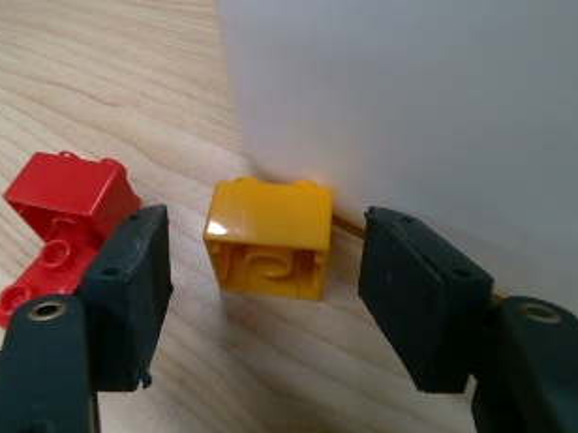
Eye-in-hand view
Edge to edge, how wide is the orange-yellow brick at pixel (269, 240)? Round it. Use a full sentence.
Answer: In reality, the orange-yellow brick at pixel (269, 240) is 1 in wide.
Which is closest to the camera between the red brick at pixel (66, 220) and the white bin? Use a full sentence.
Answer: Weighing the red brick at pixel (66, 220) against the white bin for camera distance, the nearer is the white bin.
How far into the scene is the orange-yellow brick at pixel (269, 240), counting from the camera? Round it. Use a full sentence.
Answer: The range from the camera to the orange-yellow brick at pixel (269, 240) is 4 in.
